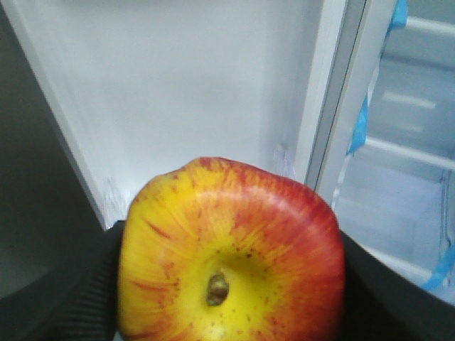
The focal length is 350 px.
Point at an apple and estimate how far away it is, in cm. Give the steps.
Pixel: (231, 251)
Edges: (121, 249), (343, 249)
Size in pixels = 343 - 121 = 222 px
Actual size ≈ 5.9 cm
Depth = focal length × actual size / size in pixels = 350 × 5.9 / 222 = 9.3 cm
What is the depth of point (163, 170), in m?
0.539
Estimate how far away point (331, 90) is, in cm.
47.8
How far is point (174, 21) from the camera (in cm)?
37.8
